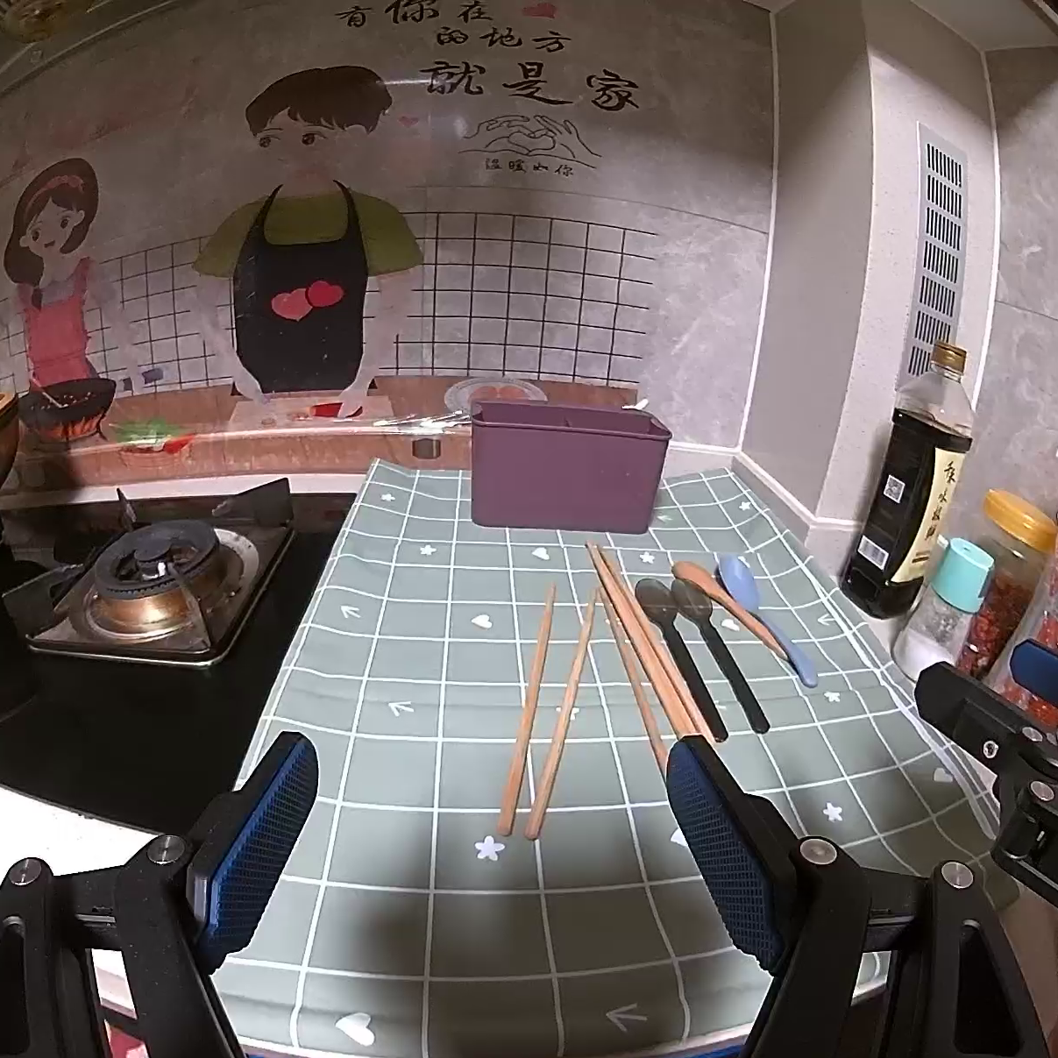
If someone meant to list the teal-capped jar seen at (x=933, y=635) and the chopstick seen at (x=573, y=682) from left to right but mistakenly went right to left, which would they name first, the teal-capped jar seen at (x=933, y=635) or the chopstick seen at (x=573, y=682)? The teal-capped jar
If the chopstick seen at (x=573, y=682) and the gas stove seen at (x=32, y=674) traded places, would the gas stove seen at (x=32, y=674) then be on the left or right of the chopstick seen at (x=573, y=682) in the photo? Right
